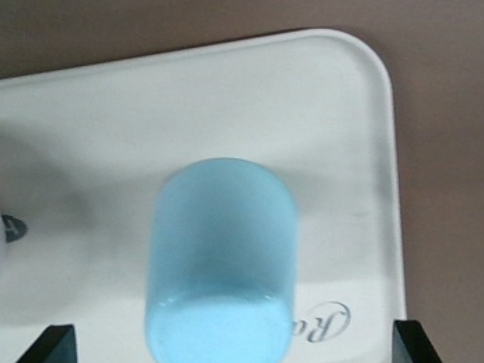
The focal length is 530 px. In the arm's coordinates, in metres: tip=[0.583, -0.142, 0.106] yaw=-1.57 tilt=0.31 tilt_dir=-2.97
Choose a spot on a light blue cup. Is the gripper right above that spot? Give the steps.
Light blue cup: pixel (222, 268)
Where the gripper would land: (237, 264)
Offset right in the picture ≈ -0.005 m
Offset up in the picture ≈ 0.000 m
Picture right, in the arm's axes = (cos(yaw), sin(yaw)) = (cos(-1.57), sin(-1.57)) = (0.001, -1.000)
Picture up, in the arm's axes = (-sin(yaw), cos(yaw)) = (1.000, 0.001)
Move = offset right · picture right + offset up · picture up = -0.005 · (0.001, -1.000) + 0.000 · (1.000, 0.001) = (0.000, 0.005) m
Target = tip + move = (0.583, -0.142) + (0.000, 0.005) = (0.583, -0.137) m
Length of the move = √(0.000² + 0.005²) = 0.005 m
Lined up (within 0.02 m)? 0.005 < 0.02, so yes
